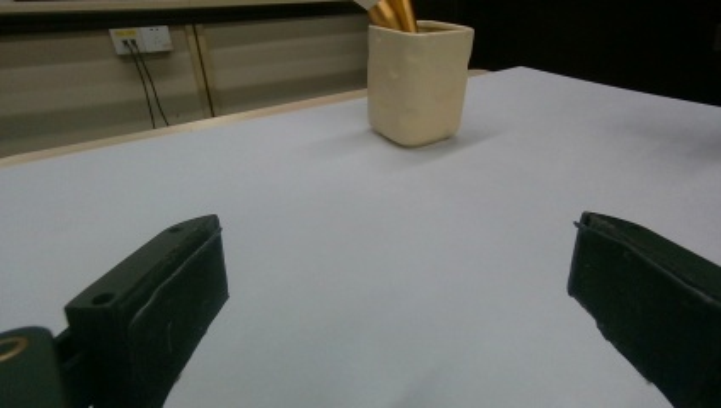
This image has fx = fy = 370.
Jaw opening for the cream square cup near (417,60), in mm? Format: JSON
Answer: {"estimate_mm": 96}
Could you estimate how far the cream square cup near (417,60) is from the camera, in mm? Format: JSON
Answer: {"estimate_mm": 325}
